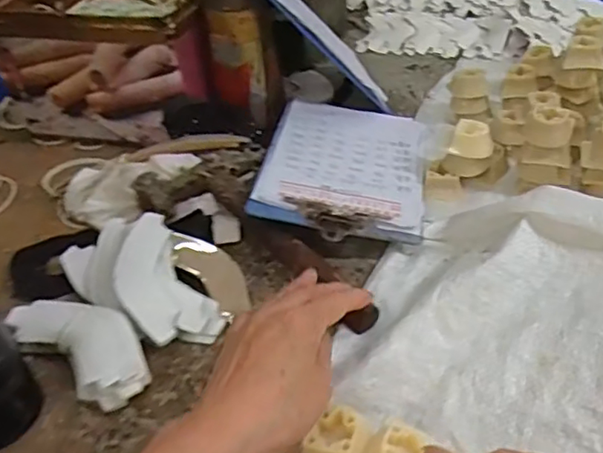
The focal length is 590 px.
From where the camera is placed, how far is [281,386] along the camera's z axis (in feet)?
1.01

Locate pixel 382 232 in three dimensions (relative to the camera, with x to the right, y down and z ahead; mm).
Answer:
(68, 5, 491)

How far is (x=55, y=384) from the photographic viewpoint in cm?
43.8

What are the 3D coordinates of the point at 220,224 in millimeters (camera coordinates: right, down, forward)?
(-73, -2, 546)

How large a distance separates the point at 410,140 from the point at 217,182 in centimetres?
20.8

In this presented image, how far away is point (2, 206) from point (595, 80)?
61.4 centimetres

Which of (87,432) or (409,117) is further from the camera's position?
(409,117)

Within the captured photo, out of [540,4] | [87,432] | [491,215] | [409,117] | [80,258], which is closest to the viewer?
[87,432]

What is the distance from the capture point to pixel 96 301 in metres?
0.48

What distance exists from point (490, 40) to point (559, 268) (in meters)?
0.46

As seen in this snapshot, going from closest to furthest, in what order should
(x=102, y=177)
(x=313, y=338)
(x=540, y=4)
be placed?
(x=313, y=338), (x=102, y=177), (x=540, y=4)

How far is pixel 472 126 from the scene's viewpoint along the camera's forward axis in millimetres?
543

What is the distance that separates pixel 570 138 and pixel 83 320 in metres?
0.45

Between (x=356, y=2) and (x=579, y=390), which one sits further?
(x=356, y=2)

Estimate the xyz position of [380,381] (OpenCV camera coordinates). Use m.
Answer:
(0.053, 0.103, 0.389)

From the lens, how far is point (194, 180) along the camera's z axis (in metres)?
0.57

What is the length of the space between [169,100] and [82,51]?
0.10m

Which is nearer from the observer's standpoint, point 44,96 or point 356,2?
point 44,96

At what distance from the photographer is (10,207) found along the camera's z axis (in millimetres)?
619

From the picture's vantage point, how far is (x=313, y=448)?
1.103 feet

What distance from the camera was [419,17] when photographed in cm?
88.7

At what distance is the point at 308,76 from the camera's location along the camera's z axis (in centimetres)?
77.1

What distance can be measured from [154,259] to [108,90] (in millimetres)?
252
